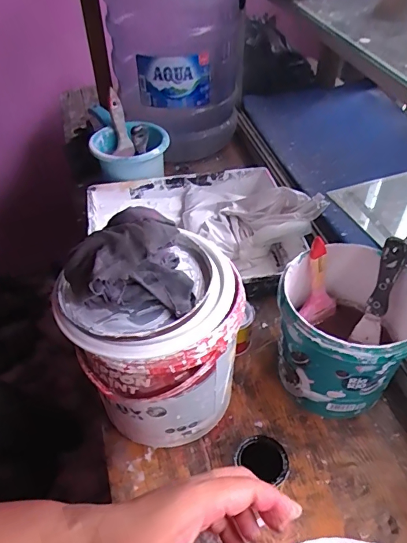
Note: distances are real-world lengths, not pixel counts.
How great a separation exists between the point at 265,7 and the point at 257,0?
0.033m

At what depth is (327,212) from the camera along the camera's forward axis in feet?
2.425

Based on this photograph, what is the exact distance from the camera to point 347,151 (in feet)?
3.121

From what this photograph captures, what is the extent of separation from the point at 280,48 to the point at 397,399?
0.849 metres

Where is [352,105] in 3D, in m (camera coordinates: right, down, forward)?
(0.366, -0.405, 1.094)

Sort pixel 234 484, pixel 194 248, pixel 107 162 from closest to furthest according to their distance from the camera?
pixel 234 484, pixel 194 248, pixel 107 162

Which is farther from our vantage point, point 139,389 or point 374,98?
point 374,98

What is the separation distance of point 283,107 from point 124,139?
1.529ft

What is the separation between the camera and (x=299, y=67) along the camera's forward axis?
3.720 feet

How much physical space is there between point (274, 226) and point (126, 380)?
0.375 metres

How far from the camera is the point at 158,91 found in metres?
0.868

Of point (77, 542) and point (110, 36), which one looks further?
point (110, 36)

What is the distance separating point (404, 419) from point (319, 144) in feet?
2.103

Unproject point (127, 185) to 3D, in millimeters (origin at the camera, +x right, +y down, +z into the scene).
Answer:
(-141, -159, 821)

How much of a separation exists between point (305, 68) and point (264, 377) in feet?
2.762

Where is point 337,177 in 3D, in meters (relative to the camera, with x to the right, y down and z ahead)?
(0.267, -0.187, 0.883)

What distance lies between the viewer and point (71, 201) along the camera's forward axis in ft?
4.478

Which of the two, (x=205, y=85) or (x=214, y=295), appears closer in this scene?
(x=214, y=295)

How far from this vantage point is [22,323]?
1.487 metres

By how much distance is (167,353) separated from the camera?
395 millimetres

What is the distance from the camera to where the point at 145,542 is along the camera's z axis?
24.2cm

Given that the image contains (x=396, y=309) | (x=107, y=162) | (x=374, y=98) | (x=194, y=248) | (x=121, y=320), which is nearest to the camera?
(x=121, y=320)

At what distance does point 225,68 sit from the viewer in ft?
2.891
